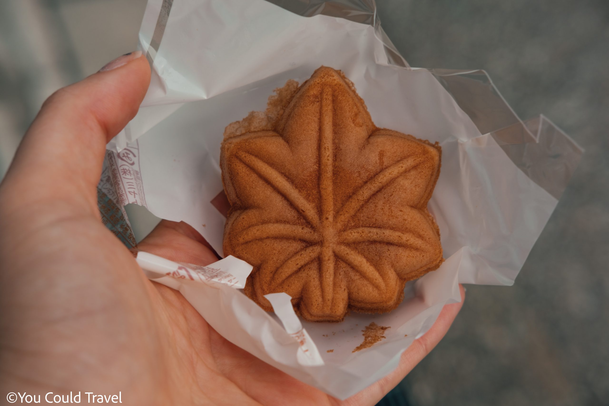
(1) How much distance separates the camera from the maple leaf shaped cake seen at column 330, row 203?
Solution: 14.3 cm
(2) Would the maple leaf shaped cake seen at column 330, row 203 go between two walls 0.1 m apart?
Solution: yes
